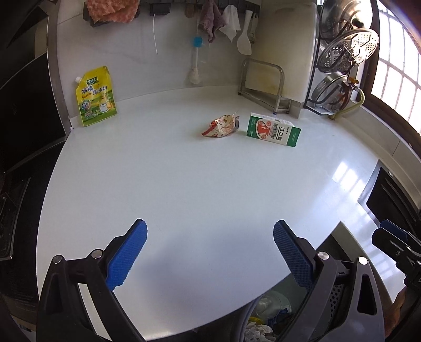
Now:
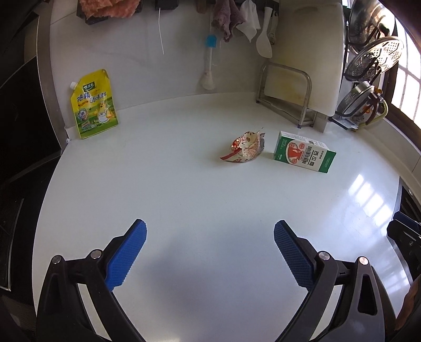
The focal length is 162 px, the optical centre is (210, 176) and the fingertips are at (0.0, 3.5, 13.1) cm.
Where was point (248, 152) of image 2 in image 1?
[224, 130]
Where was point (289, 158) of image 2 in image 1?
[259, 134]
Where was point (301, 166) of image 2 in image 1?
[270, 141]
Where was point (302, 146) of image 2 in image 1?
[269, 124]
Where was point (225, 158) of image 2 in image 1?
[205, 133]
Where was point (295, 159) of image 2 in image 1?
[264, 135]
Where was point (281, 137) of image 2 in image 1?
[251, 116]
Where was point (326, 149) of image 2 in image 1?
[291, 126]
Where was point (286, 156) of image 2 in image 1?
[257, 132]
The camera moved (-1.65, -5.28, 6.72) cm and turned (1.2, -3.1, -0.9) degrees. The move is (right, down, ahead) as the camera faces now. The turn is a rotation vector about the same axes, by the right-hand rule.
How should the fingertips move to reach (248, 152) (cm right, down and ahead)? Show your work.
Match in image 1: (224, 130)
Lens distortion: too large to triangulate
Estimated depth ≈ 29.1 cm
Right of the camera ≈ 7.0 cm
Down from the camera ≈ -4.4 cm
From the fingertips = (right, down, depth) − fingertips = (7.0, -4.4, 29.1) − (0.0, 3.5, 13.1) = (7.0, -7.9, 16.0) cm
Between the fingers? no
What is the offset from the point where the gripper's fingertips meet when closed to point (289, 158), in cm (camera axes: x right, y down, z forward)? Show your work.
Match in image 1: (259, 134)
Lens distortion: too large to triangulate
Estimated depth ≈ 27.7 cm
Right of the camera ≈ 14.8 cm
Down from the camera ≈ -3.3 cm
From the fingertips = (right, down, depth) − fingertips = (14.8, -3.3, 27.7) − (0.0, 3.5, 13.1) = (14.8, -6.8, 14.6) cm
Between the fingers? no
